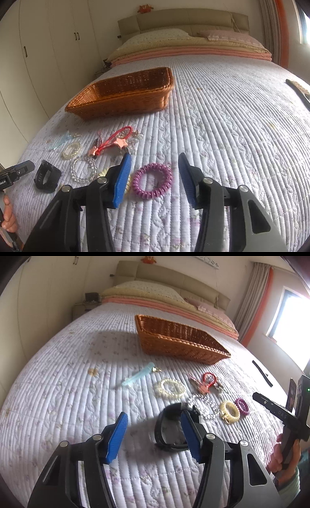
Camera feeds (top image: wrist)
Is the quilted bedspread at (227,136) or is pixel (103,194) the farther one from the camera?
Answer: quilted bedspread at (227,136)
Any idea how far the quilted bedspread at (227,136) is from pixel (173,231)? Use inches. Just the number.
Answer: 6.6
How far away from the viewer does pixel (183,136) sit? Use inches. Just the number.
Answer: 8.3
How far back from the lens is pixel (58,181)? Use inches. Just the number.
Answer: 6.6
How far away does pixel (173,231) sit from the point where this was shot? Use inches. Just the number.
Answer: 3.9
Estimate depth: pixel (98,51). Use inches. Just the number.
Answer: 65.1
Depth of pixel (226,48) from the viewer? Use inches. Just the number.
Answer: 34.1
